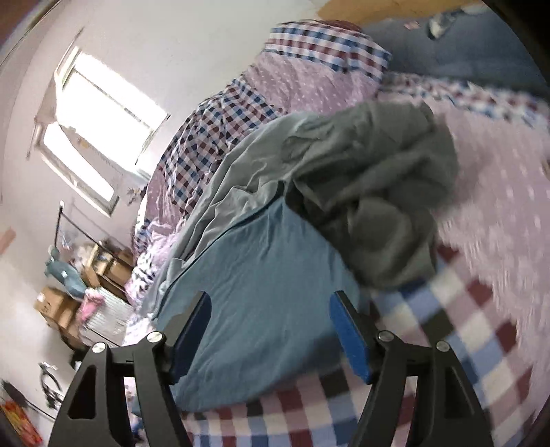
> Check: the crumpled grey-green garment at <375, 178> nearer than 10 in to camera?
yep
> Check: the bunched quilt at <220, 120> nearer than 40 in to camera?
yep
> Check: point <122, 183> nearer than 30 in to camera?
nope
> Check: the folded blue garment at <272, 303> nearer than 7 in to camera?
nope
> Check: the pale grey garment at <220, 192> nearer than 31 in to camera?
yep
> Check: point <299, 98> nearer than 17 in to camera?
nope
